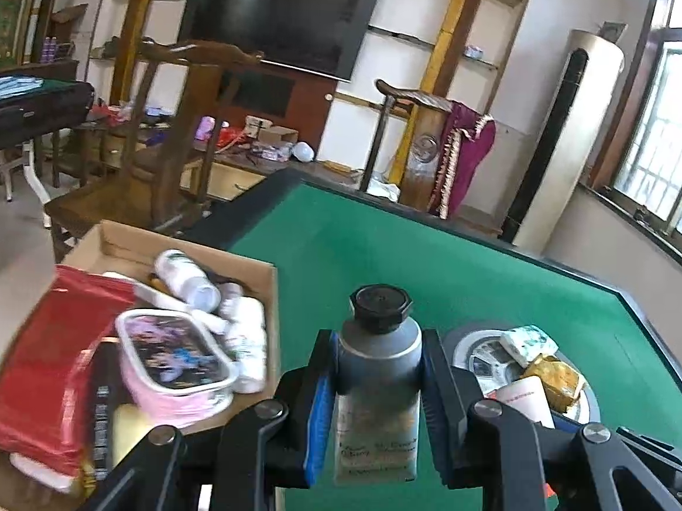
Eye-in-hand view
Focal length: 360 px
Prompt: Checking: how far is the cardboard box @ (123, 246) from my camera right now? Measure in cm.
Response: approx. 31.1 centimetres

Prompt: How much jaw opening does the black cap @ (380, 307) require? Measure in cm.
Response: approx. 1.7 centimetres

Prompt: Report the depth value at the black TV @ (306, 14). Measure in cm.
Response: approx. 179.8 centimetres

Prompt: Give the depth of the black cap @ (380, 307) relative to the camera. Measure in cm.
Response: approx. 10.1 centimetres

